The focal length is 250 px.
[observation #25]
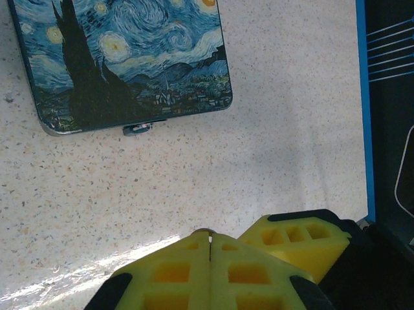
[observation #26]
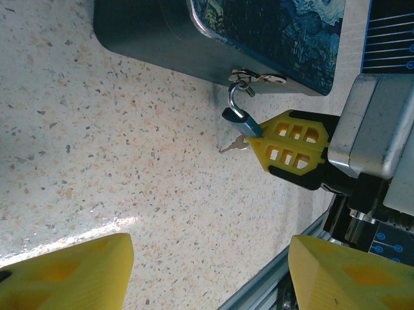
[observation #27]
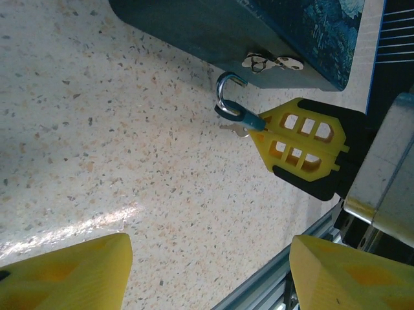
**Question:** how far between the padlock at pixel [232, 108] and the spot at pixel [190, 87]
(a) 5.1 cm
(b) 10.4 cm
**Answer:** (a)

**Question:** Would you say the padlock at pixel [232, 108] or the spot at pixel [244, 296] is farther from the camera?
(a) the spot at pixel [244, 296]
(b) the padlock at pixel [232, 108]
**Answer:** (a)

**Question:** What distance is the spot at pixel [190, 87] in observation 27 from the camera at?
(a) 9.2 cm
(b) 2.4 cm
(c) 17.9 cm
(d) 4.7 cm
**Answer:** (c)

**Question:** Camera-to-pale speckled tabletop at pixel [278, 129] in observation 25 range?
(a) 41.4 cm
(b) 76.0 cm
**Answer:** (a)

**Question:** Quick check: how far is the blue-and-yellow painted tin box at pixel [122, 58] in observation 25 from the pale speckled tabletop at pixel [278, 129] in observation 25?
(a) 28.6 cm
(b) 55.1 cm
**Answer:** (a)

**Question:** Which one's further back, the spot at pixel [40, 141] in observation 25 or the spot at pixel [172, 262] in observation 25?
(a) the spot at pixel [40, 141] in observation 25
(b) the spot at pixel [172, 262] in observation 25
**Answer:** (a)

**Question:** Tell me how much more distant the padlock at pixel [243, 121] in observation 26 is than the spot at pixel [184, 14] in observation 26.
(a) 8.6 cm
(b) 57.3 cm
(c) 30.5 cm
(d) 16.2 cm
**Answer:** (a)

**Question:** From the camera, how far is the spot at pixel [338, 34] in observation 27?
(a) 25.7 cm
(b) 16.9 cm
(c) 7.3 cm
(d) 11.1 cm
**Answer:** (b)

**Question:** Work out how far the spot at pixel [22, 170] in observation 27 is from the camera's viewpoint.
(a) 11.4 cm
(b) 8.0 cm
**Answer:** (a)

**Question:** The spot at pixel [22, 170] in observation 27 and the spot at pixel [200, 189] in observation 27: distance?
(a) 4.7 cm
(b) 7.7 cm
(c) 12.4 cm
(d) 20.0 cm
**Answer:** (c)

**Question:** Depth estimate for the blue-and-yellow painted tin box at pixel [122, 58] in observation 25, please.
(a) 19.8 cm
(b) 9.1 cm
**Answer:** (a)

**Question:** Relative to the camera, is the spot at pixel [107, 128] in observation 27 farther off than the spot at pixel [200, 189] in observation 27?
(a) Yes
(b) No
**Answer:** (b)

